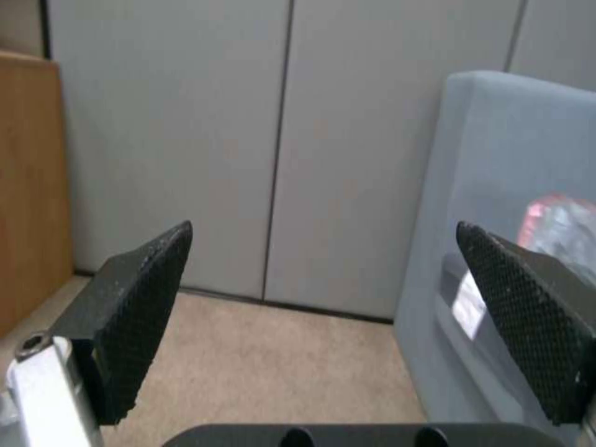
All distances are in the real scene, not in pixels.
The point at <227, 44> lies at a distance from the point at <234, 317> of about 55 cm.
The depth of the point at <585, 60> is 78 cm.
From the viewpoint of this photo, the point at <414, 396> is 73 cm away.
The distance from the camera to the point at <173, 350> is 71 cm.
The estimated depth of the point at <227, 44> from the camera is 74 cm.
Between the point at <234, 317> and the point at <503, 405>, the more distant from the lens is the point at <234, 317>.
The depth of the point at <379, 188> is 85 cm.
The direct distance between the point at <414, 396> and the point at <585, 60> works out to 80 cm.
